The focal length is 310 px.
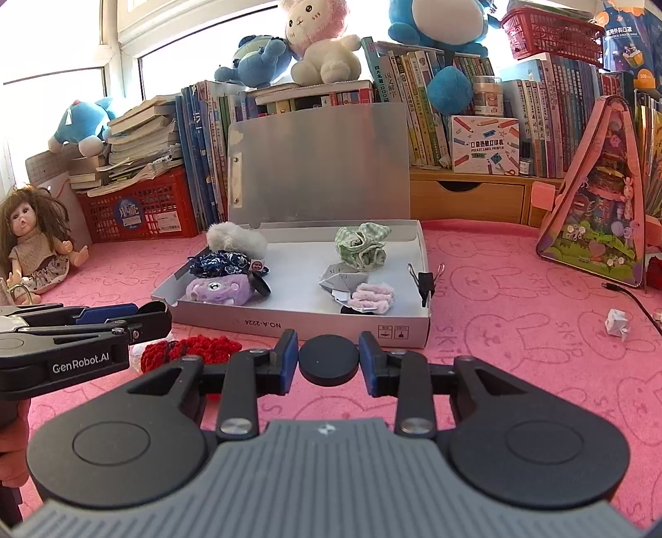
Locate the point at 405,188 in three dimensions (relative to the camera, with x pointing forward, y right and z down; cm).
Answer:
(45.1, 11.8, -11.6)

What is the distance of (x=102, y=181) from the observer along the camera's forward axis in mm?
556

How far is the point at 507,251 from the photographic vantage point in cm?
39.8

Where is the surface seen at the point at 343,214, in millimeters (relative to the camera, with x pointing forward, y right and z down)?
(494, 25, -80)

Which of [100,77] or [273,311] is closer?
[273,311]

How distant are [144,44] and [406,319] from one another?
999mm

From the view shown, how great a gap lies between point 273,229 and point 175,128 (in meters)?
0.29

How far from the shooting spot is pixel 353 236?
34.2 cm

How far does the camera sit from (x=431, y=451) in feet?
0.16

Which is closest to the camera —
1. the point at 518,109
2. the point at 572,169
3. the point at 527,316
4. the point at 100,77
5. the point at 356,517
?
the point at 356,517

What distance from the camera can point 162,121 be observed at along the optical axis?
482 mm

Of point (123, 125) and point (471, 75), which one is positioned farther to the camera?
point (123, 125)

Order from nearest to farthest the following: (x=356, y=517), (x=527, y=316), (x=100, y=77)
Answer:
(x=356, y=517) < (x=527, y=316) < (x=100, y=77)

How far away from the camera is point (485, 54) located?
0.42 meters

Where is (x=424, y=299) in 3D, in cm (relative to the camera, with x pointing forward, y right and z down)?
(28.1, 9.2, 3.3)

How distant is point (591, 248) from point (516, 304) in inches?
6.58

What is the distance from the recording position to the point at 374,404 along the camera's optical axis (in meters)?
0.21

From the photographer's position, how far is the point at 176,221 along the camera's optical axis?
0.57 meters

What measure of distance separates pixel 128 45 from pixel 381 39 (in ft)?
2.57

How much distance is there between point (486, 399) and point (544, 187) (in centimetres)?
43.6

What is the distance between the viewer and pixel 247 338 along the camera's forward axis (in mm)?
290

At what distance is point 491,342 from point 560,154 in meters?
0.41

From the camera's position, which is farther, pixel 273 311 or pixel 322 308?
pixel 322 308
